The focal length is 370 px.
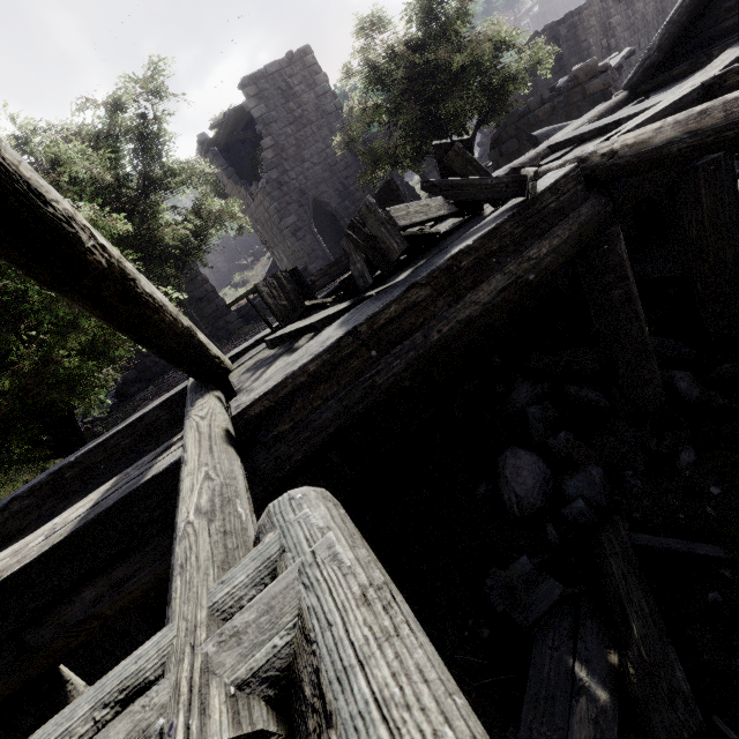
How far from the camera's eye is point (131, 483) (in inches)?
111

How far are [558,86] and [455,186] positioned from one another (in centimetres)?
1151

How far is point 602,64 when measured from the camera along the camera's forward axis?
1048 centimetres

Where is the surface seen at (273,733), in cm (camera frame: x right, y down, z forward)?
(-24, 91, 92)

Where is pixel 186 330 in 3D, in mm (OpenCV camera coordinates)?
(-1720, -364, 3473)

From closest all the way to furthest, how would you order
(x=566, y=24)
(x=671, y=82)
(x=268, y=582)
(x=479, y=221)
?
1. (x=268, y=582)
2. (x=479, y=221)
3. (x=671, y=82)
4. (x=566, y=24)

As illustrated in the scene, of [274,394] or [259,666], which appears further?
[274,394]

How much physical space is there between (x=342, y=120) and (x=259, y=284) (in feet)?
62.2

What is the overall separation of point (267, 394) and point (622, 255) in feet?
14.5

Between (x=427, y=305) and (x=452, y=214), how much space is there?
111cm

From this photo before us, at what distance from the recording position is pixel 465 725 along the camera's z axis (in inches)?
28.5

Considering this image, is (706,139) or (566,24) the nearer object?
(706,139)

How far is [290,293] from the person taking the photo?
14.6ft

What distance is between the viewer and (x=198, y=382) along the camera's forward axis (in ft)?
14.5

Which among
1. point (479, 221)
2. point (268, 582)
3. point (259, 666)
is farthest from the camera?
point (479, 221)

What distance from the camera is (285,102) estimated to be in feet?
57.9

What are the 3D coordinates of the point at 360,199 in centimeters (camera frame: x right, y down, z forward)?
(-47, -922, 2000)

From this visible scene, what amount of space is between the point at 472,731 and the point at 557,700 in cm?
399

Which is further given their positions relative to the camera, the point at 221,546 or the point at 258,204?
the point at 258,204

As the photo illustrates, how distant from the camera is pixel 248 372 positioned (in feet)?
14.0

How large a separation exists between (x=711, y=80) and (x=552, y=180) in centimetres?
258

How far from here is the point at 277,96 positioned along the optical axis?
1747cm

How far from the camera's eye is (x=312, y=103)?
18.2 metres
